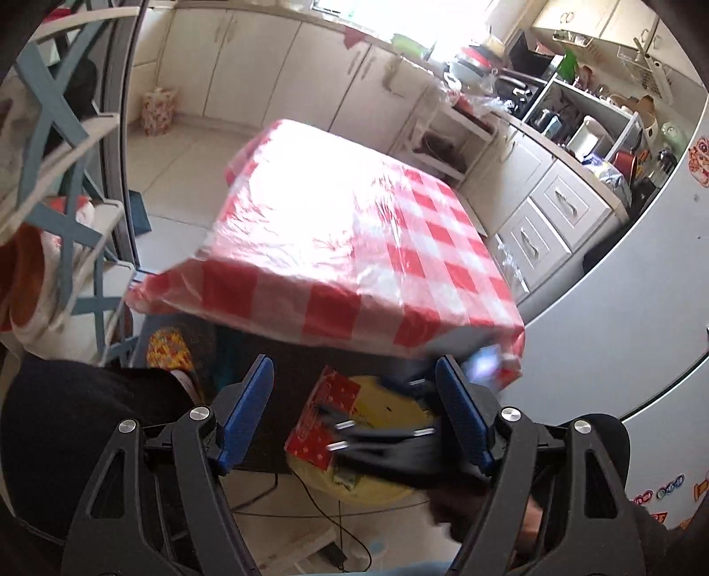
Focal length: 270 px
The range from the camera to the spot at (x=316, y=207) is 0.369 m.
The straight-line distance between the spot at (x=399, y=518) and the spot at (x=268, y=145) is 0.874 m.
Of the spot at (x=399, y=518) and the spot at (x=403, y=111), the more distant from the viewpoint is the spot at (x=403, y=111).
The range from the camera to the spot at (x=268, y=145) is 0.432 m.
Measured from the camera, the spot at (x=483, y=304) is 0.395 m away.
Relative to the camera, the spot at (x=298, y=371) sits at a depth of 0.658 m.
